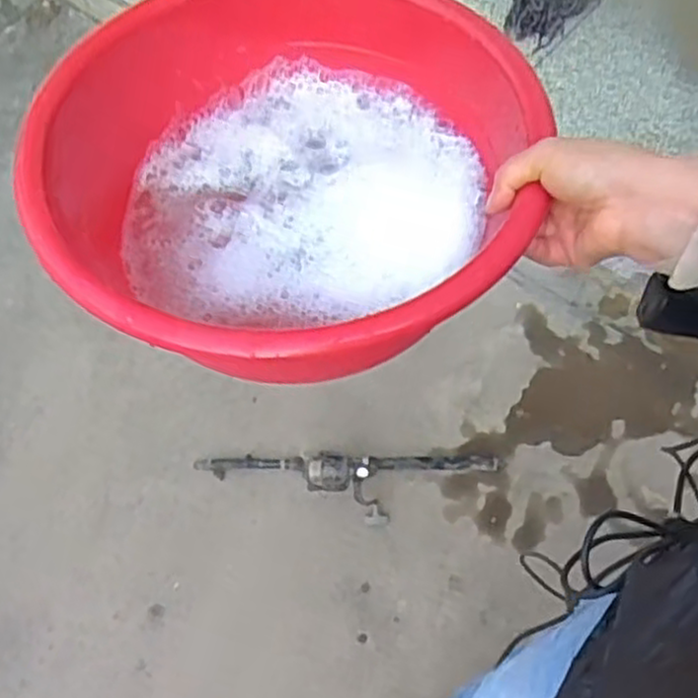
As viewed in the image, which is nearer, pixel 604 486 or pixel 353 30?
pixel 353 30

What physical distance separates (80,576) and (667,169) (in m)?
1.182

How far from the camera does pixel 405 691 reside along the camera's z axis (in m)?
1.185

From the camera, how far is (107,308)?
0.433 meters

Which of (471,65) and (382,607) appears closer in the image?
(471,65)

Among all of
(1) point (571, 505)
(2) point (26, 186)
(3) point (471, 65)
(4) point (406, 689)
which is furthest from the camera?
(1) point (571, 505)

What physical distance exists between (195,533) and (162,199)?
0.841 metres

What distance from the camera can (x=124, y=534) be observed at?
4.338 ft

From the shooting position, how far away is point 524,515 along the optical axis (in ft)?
4.294

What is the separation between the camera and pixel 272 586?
1265mm

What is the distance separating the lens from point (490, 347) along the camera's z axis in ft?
4.863

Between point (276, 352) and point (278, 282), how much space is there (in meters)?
0.160

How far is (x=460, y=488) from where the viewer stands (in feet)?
4.357

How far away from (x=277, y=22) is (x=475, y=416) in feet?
3.034

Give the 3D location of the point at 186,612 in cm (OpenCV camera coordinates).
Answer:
(-27.1, 43.8, 125.0)

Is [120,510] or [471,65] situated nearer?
[471,65]

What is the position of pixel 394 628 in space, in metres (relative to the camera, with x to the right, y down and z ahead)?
(0.074, 0.457, 1.233)

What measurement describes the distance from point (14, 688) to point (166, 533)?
330 mm

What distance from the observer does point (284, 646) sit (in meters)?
1.225

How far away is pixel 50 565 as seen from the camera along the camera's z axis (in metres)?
1.301

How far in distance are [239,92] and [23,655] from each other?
3.345ft

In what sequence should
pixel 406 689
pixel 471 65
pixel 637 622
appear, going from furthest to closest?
pixel 406 689 > pixel 471 65 > pixel 637 622

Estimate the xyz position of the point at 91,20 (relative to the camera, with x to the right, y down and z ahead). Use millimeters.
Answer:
(-652, -830, 1919)
